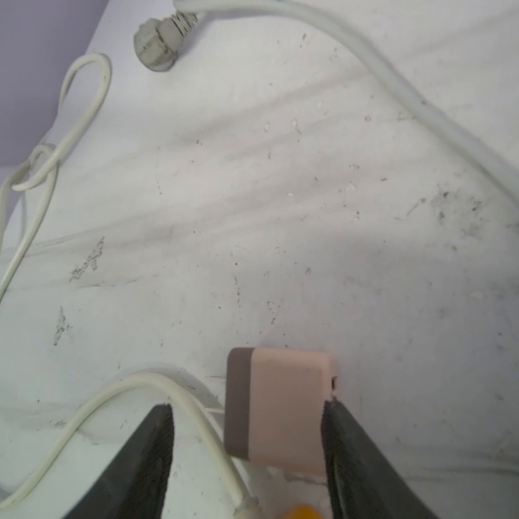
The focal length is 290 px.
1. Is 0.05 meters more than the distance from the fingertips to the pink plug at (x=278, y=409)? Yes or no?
yes
